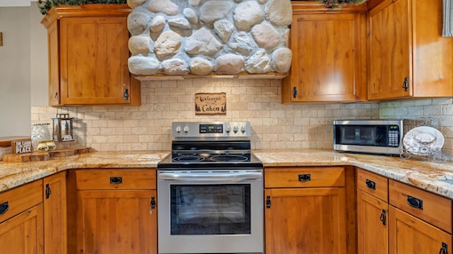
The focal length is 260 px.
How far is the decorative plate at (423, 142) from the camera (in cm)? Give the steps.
Edges: (402, 141), (444, 141)
True size: about 30.6 cm
Apparent size = 444 - 402 = 42 px
Depth = focal length * true size / apparent size = 260 * 30.6 / 42 = 189.4 cm
